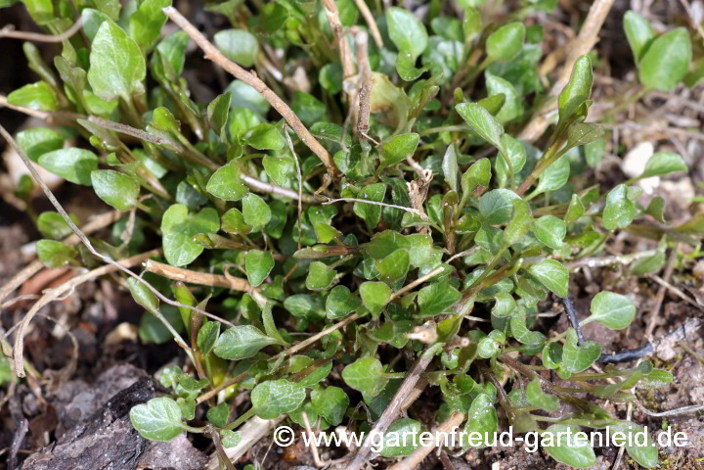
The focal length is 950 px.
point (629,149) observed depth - 15.3in.
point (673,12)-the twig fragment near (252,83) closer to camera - The twig fragment near (252,83).
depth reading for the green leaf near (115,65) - 12.5in.
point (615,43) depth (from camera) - 16.4in.
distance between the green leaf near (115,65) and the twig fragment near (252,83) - 2.2in.
